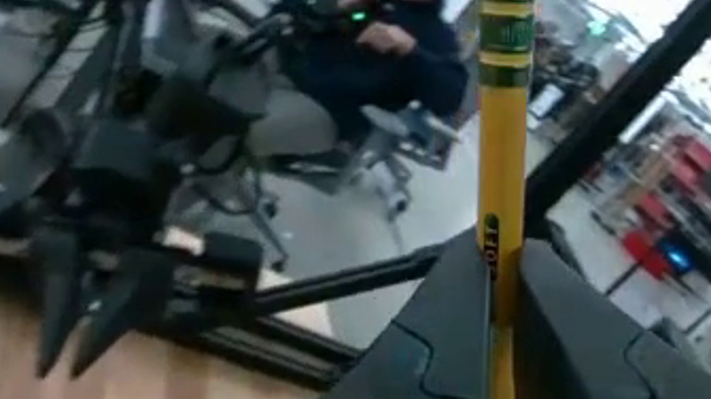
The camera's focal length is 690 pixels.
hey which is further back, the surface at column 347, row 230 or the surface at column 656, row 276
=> surface at column 656, row 276
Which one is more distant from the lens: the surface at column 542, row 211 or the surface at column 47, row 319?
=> surface at column 542, row 211
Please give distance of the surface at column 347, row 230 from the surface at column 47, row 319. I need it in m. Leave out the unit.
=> 2.70
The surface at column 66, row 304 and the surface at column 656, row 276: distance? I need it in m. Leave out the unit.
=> 4.12
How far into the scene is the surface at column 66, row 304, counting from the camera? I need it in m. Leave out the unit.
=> 0.43
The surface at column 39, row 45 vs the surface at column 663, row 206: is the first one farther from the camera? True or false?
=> false
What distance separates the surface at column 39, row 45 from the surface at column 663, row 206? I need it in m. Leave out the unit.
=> 3.37
